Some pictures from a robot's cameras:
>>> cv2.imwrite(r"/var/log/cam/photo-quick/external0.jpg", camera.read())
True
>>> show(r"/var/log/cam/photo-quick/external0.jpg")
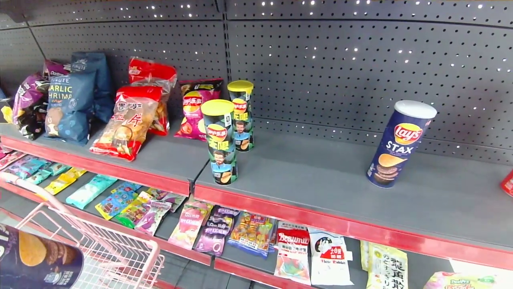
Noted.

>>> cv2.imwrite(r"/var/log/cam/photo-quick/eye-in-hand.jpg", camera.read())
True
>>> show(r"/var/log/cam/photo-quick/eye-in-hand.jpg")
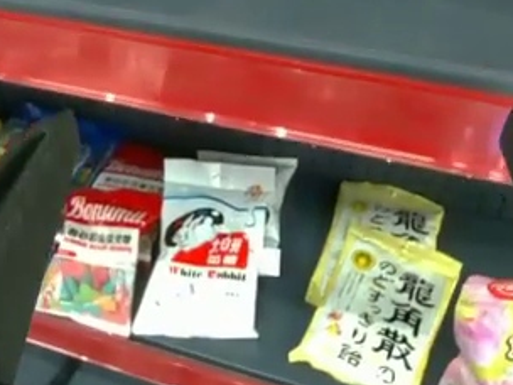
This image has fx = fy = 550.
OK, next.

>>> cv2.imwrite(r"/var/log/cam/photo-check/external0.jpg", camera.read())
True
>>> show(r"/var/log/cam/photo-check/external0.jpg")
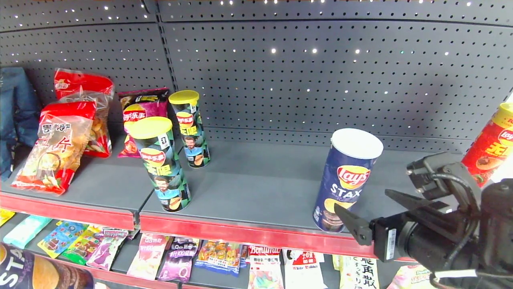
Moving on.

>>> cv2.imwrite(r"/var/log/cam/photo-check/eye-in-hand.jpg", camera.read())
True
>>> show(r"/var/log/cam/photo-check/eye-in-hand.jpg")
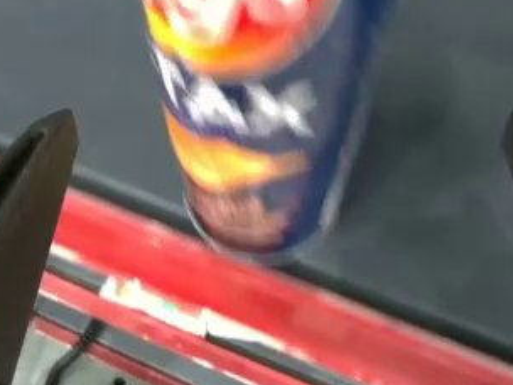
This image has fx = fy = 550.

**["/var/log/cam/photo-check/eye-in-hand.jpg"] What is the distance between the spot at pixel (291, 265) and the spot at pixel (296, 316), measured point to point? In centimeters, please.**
2.0

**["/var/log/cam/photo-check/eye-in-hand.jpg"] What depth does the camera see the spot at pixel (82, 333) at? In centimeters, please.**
104.4

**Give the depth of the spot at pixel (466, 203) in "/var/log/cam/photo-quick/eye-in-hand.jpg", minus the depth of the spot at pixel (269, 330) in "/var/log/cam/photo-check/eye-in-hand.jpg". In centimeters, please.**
49.4

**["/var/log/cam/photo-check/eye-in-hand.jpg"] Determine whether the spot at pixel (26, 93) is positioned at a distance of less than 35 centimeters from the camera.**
yes

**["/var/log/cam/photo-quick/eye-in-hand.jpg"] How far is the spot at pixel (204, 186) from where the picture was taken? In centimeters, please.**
69.6

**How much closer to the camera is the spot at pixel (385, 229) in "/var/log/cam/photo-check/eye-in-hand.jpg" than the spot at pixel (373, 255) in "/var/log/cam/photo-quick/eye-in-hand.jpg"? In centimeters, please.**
42.5

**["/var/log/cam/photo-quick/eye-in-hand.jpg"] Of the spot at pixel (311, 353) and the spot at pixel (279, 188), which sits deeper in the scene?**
spot at pixel (279, 188)

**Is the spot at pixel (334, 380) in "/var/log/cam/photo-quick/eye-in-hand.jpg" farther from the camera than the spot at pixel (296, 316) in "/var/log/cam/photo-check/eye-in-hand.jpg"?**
yes

